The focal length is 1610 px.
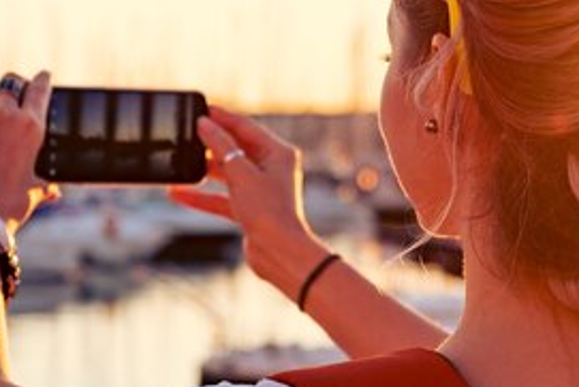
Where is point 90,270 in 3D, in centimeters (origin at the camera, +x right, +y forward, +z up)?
(-591, 4784, -229)

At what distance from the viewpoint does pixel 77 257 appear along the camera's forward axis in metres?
46.1

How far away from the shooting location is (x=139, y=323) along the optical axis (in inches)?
1311

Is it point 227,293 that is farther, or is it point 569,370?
point 227,293

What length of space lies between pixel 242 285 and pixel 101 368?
1862cm

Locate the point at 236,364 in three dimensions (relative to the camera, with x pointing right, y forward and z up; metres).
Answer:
(-0.62, 18.81, -2.00)

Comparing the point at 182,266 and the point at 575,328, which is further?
the point at 182,266

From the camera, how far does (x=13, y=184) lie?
172 centimetres

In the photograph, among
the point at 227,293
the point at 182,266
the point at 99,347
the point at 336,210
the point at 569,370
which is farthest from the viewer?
the point at 336,210

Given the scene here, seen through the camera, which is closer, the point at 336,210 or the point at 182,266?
the point at 182,266

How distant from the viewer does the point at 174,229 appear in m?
57.0

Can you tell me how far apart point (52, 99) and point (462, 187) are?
26.1 inches

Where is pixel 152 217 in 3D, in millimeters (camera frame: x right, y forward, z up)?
(-4944, 58174, -850)

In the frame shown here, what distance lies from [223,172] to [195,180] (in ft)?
0.21

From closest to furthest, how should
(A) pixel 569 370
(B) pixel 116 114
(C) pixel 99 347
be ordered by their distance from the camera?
(A) pixel 569 370 → (B) pixel 116 114 → (C) pixel 99 347

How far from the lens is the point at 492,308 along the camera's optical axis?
146 cm

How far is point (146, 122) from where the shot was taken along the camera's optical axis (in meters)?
2.09

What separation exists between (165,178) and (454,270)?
4252 cm

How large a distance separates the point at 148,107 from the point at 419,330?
0.46 m

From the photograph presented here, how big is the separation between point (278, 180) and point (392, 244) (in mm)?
56559

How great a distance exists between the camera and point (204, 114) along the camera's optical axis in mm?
2161

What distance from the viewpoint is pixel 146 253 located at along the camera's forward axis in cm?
5059

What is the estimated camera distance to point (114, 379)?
79.0 feet
